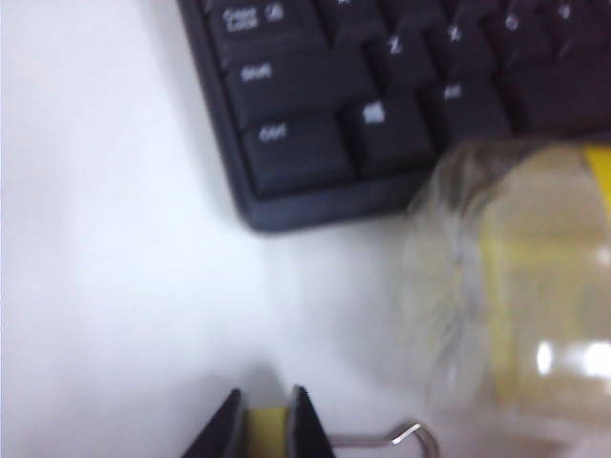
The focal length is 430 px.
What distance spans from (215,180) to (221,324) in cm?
4.4

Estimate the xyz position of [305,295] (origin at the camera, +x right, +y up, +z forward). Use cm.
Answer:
(-0.2, -1.9, 12.5)

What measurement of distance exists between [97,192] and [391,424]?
10.7 cm

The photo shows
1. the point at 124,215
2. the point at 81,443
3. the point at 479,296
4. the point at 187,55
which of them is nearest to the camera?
the point at 479,296

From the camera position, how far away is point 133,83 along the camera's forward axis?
0.474 feet

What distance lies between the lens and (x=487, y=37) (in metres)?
0.127

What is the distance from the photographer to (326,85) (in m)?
0.120

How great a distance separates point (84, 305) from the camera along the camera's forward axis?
0.392 ft

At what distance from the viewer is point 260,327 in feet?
0.396

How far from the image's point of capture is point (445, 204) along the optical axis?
8.7cm

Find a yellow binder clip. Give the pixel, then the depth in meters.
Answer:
(267, 426), 0.103 meters

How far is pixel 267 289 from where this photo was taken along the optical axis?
0.408 ft

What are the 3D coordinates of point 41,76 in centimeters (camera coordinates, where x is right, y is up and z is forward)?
(-8.9, 5.0, 14.3)

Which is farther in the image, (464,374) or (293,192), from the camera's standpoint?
(293,192)

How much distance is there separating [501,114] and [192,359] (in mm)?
108

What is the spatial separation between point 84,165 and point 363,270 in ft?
0.297

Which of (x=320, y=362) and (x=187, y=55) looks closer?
(x=320, y=362)

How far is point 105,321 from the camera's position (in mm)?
118
